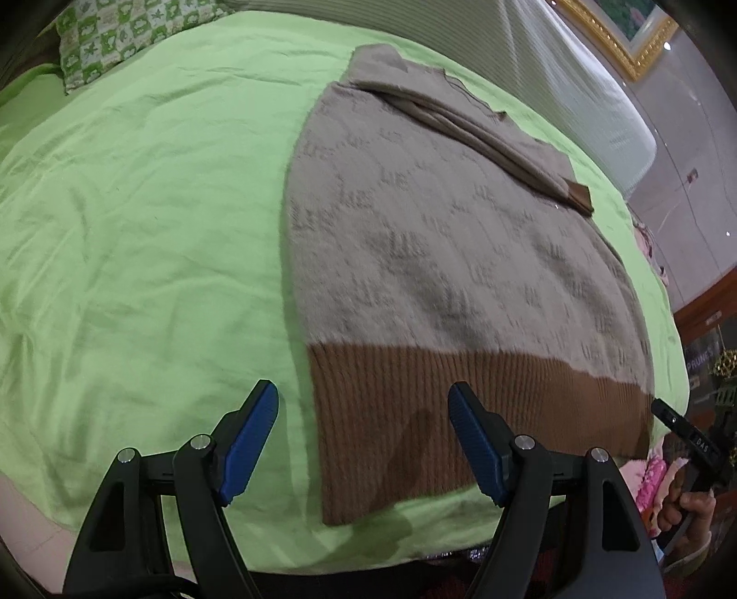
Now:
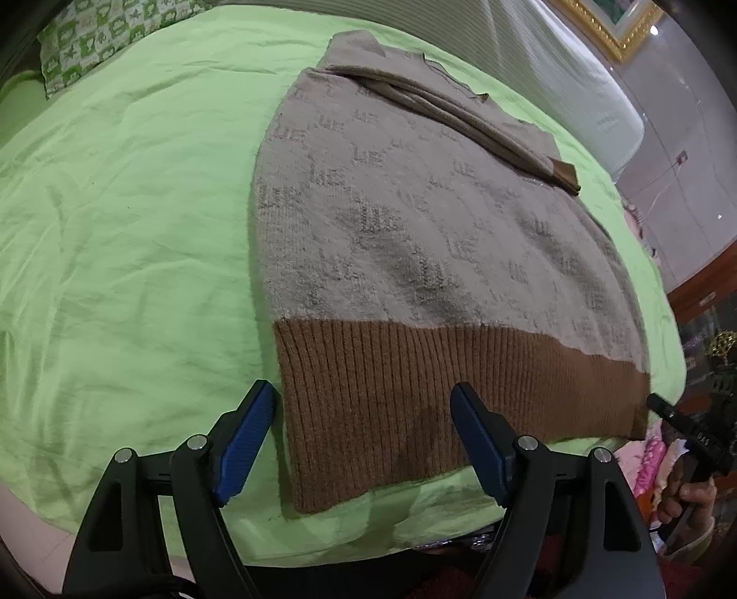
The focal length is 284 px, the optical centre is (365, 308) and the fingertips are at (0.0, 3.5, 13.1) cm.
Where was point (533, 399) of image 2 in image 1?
[542, 421]
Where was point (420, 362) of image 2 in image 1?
[442, 385]
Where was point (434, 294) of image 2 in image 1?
[457, 319]
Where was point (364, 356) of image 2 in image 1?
[392, 379]
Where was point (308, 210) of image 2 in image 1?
[340, 233]
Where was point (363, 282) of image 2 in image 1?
[391, 307]
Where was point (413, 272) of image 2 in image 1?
[438, 298]
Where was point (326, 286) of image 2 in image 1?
[359, 311]
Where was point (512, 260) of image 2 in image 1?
[527, 285]
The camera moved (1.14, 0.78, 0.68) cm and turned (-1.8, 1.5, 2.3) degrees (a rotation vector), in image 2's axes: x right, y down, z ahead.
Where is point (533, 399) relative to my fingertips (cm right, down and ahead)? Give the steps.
Same point in image 1: (542, 421)
Lens distortion: too large to triangulate
Depth by eye ≈ 15.4 cm
Right of the camera ≈ 10.9 cm
Down from the camera ≈ 6.0 cm
From the fingertips = (right, down, depth) - fingertips = (10.9, 6.0, 15.4) - (0.0, 3.5, 13.1) = (10.9, 2.5, 2.3) cm
Would the fingertips close on that exact spot? no
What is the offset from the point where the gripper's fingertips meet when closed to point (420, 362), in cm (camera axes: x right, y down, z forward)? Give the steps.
Same point in image 1: (442, 385)
Lens distortion: too large to triangulate
Depth by eye ≈ 13.7 cm
Right of the camera = (x - centre x) · depth / focal length = (420 - 365) · 13.7 / 284 = 2.7 cm
Down from the camera = (y - centre y) · depth / focal length = (362 - 308) · 13.7 / 284 = 2.6 cm
From the fingertips = (right, down, depth) - fingertips = (2.7, 2.6, 13.7) - (0.0, 3.5, 13.1) = (2.7, -0.9, 0.6) cm
Would the fingertips close on that exact spot? maybe
